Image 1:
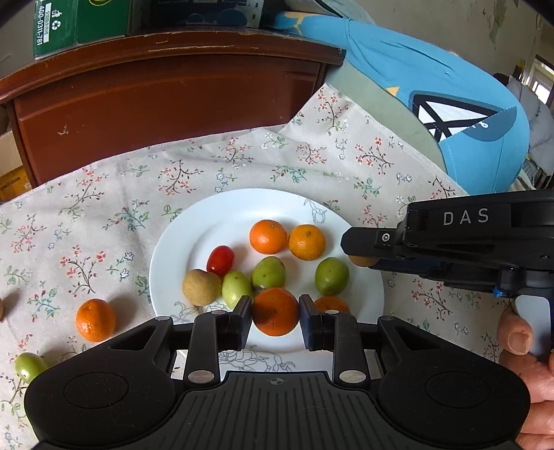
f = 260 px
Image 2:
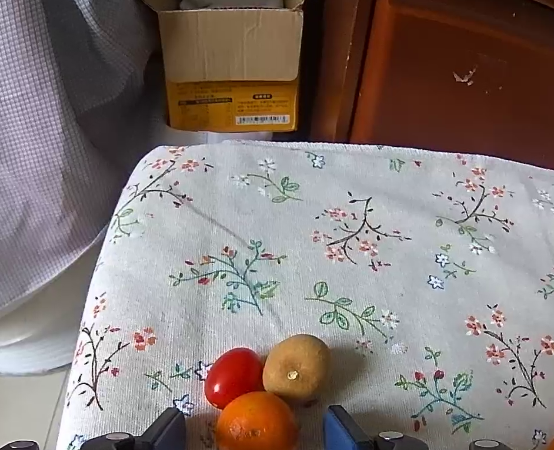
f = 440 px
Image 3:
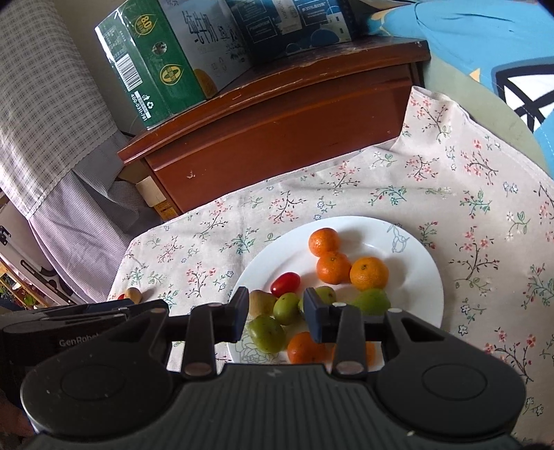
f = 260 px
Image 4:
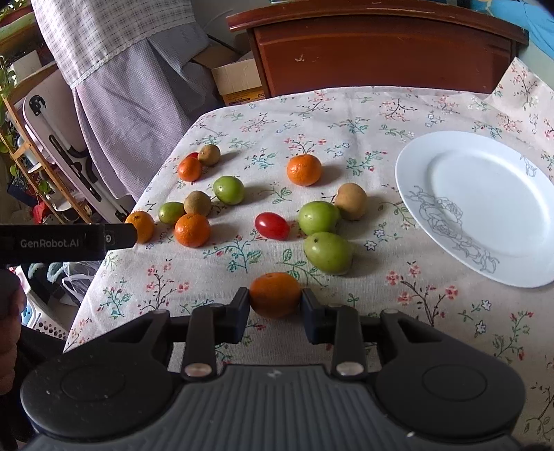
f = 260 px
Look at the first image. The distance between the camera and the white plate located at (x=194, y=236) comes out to 229 millimetres.
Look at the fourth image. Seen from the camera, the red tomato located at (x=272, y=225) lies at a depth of 203 millimetres.
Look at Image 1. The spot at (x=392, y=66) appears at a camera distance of 263 millimetres.
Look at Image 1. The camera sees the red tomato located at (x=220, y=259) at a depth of 203 millimetres.
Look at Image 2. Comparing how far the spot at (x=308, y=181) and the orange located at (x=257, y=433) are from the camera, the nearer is the orange located at (x=257, y=433).
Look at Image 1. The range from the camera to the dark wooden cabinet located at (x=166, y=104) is 270 millimetres.
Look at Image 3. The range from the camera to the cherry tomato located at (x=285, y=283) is 242 millimetres.
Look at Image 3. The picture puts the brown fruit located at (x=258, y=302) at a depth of 231 millimetres.
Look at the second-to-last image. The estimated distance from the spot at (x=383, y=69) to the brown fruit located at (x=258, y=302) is 332 millimetres.
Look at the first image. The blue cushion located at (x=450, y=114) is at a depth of 227 millimetres.
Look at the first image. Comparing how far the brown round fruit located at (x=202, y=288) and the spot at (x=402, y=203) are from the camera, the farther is the spot at (x=402, y=203).
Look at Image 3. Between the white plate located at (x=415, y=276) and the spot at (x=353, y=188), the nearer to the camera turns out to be the white plate located at (x=415, y=276).
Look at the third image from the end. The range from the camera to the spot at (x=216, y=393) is 155 millimetres.
